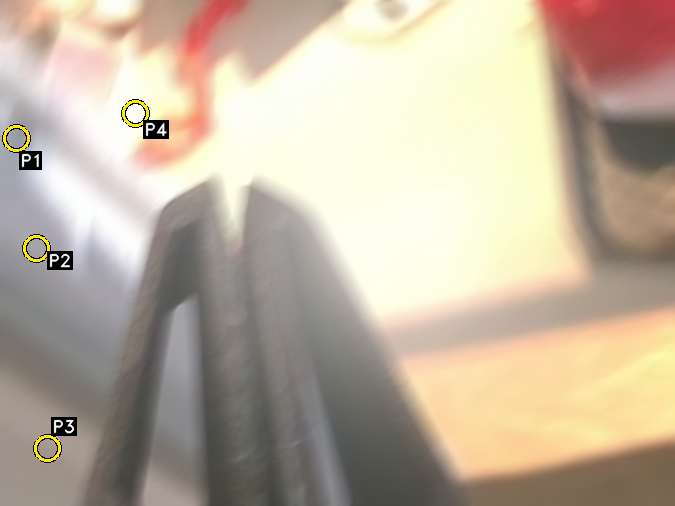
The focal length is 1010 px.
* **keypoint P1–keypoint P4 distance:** 44 cm
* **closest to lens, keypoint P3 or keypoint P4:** Keypoint P3
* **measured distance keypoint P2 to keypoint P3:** 11 cm
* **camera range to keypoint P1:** 30 cm
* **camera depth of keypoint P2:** 30 cm
